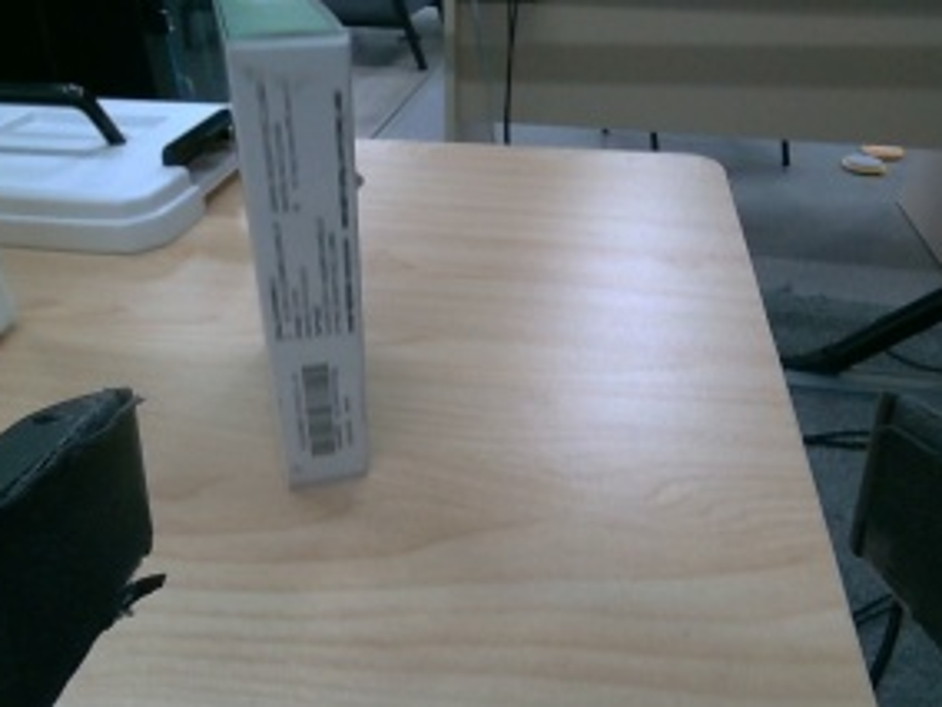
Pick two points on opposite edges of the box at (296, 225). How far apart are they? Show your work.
Actual size ≈ 2.9 cm
Endpoints: (248, 233), (357, 216)
Size in pixels = √((357 - 248)² + (233 - 216)²) = 110 px
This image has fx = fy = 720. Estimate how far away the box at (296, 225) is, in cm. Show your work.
Distance = focal length × actual size / size in pixels = 720 × 2.9 / 110 = 19.0 cm
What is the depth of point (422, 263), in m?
0.370
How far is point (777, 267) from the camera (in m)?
1.622
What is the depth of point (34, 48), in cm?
114.3
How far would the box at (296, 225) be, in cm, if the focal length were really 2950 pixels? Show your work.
Distance = focal length × actual size / size in pixels = 2950 × 2.9 / 110 = 77.8 cm
